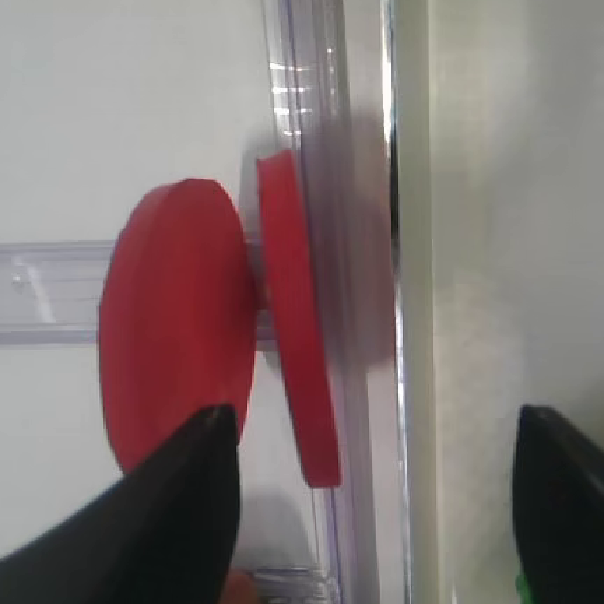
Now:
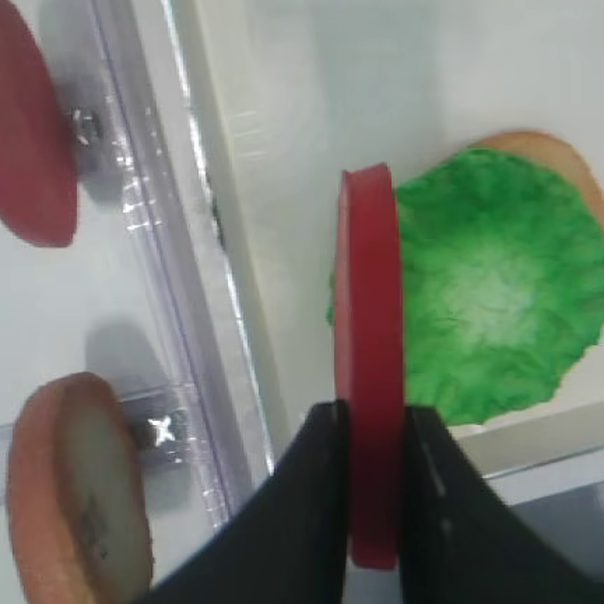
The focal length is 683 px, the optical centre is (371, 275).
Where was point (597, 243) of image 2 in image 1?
out of view
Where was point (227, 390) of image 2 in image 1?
[376, 596]
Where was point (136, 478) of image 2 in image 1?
out of view
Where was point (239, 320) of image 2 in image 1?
[407, 530]
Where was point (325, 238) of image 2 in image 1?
hidden
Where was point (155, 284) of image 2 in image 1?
hidden
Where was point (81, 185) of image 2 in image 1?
[263, 350]
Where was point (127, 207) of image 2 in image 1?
hidden
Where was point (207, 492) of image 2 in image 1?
out of view
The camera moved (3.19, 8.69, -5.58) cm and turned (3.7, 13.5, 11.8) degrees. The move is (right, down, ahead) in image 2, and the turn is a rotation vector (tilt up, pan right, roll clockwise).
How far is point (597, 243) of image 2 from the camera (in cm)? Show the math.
In image 1: out of view, so can't triangulate
Depth by eye ≈ 29.1 cm
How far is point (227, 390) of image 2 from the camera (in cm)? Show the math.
In image 1: (376, 596)
Lens distortion: small
Without the rotation = (376, 596) rotated by (-3.7, -13.5, -11.8) degrees = (286, 666)
Shift in y = 666 − 390 = 276 px
Pixels from centre = 666 − 275 = 391 px
Depth = (focal length × move down − pixels from centre × move ahead) / shift = (683 × 8.69 − 391 × (-5.58)) / 276 = (5935.27 − (-2181.78)) / 276 = 8117.05 / 276 = 29.4 cm
